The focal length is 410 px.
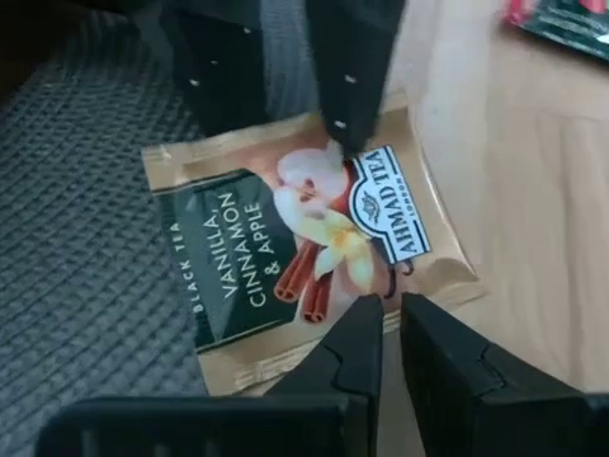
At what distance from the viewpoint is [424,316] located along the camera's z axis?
0.283ft

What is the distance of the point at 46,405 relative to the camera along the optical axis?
0.098 metres

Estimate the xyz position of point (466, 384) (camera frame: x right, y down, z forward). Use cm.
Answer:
(2.4, 2.4, 5.9)

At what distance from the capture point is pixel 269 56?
0.127 metres

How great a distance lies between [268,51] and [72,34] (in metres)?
0.082

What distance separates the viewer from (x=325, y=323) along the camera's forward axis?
0.314 feet

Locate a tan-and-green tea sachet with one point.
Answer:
(300, 241)

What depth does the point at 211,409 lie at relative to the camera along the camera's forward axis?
36 mm

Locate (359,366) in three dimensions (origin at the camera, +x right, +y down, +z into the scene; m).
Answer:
(0.009, 0.022, 0.066)

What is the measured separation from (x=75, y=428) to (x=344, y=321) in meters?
0.056

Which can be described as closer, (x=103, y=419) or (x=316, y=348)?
(x=103, y=419)

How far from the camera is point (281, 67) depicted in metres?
0.127

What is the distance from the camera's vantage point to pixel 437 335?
0.076 meters

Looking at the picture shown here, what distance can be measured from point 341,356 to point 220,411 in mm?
37

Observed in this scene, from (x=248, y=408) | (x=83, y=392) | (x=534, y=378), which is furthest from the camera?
(x=83, y=392)

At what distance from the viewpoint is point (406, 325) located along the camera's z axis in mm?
92

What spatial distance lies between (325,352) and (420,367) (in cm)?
2.5

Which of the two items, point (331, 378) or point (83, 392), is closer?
point (331, 378)
